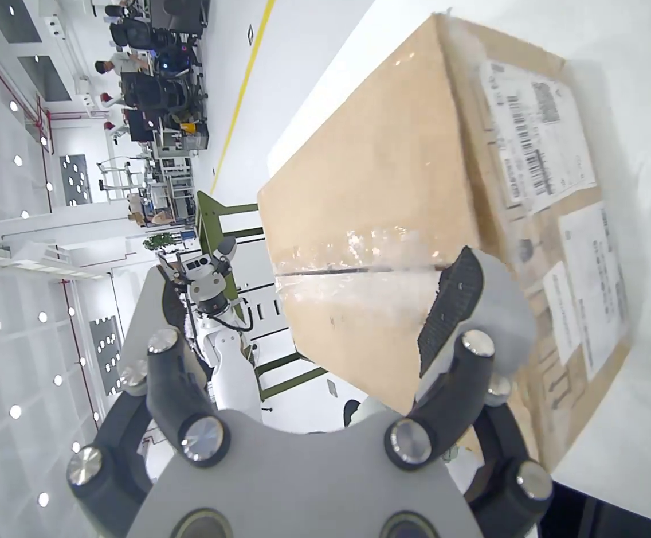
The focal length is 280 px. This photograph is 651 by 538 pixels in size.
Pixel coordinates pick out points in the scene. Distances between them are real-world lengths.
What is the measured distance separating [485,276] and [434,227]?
6.8cm

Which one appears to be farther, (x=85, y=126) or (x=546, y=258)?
(x=85, y=126)

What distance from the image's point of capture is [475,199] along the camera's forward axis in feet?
0.403

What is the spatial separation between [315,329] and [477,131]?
258mm

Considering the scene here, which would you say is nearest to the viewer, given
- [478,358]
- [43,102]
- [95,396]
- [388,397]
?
[478,358]

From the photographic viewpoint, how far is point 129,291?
20.464 ft

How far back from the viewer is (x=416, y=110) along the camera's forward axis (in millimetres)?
132

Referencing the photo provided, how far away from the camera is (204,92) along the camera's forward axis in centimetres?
359.2

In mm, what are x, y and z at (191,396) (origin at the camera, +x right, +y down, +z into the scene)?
(-34, 32, 69)

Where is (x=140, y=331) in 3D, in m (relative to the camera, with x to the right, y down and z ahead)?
(-0.061, 0.021, 0.088)

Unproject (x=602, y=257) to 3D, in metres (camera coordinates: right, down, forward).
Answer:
(0.186, -0.007, 0.172)

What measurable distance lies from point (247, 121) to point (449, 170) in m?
2.848

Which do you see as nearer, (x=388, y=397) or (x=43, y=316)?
(x=388, y=397)

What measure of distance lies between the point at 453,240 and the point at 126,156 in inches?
262.80

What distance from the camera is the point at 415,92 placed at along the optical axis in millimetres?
129

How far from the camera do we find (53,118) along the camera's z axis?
4.956m

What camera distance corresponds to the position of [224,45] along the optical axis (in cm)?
259.4

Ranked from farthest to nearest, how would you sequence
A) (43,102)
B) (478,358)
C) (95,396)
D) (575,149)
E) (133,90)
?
(95,396), (43,102), (133,90), (575,149), (478,358)

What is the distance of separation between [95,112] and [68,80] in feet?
2.332

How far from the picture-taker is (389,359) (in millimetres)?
213

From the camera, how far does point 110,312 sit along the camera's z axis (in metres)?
6.223

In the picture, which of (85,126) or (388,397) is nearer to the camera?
(388,397)

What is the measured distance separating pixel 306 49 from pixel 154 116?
3267 mm
